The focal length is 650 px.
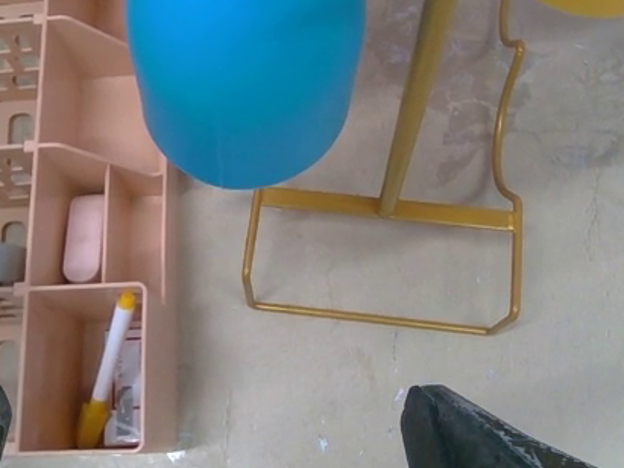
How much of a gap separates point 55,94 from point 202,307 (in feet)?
0.51

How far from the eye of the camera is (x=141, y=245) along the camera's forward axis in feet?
1.32

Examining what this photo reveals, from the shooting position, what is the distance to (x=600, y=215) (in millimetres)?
429

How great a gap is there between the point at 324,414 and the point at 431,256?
0.12 m

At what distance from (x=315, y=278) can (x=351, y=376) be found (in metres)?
0.07

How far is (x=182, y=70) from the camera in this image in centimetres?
19.4

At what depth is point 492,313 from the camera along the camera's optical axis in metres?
0.41

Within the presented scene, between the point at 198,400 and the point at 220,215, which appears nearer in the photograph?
the point at 198,400

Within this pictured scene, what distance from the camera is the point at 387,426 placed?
38.5 centimetres

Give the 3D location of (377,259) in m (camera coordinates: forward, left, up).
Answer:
(0.418, -0.040, -0.016)

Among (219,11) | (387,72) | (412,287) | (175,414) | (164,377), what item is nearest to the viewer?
(219,11)

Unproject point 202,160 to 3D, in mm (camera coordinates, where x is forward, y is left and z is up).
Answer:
(229, 39, 25)

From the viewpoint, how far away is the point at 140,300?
1.085 ft

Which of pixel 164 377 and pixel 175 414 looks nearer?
pixel 164 377

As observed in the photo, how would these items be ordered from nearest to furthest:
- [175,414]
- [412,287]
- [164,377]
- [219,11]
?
[219,11], [164,377], [175,414], [412,287]

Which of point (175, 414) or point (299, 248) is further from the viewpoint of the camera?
point (299, 248)

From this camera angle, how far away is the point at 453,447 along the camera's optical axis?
12.5cm

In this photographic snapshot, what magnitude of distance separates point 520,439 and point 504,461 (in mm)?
10

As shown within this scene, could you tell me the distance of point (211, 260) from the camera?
1.365 ft

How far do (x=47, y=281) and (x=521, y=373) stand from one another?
0.920 feet

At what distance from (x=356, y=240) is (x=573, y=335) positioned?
0.468 feet

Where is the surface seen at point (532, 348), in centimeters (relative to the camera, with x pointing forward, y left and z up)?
(40.1, -13.2, -7.0)

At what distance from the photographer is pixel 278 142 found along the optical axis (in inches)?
8.80
